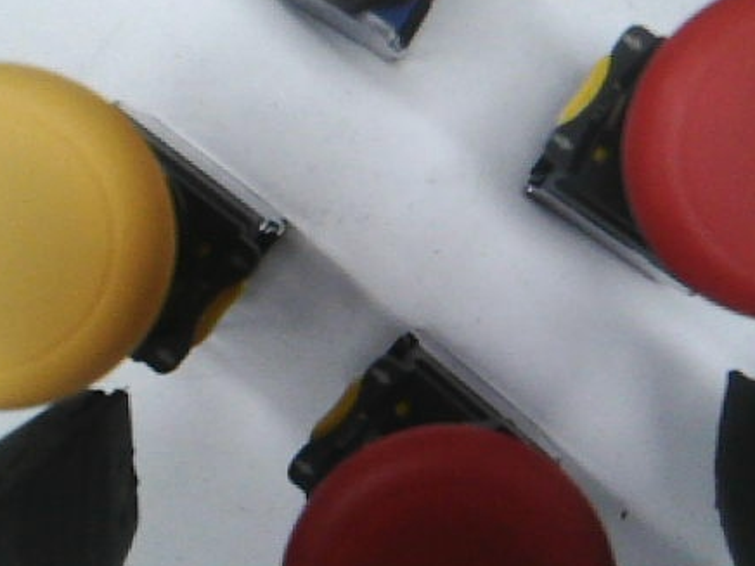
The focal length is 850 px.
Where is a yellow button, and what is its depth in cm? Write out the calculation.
Position in the image: (21, 212)
Edges: (23, 66), (23, 405)
Size in pixels = 405 - 66 = 339 px
Physical size: about 3.7 cm
Distance = focal length * physical size / size in pixels = 850 * 3.7 / 339 = 9.3 cm
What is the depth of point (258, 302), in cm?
16.7
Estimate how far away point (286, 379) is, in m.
0.167
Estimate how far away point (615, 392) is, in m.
0.168
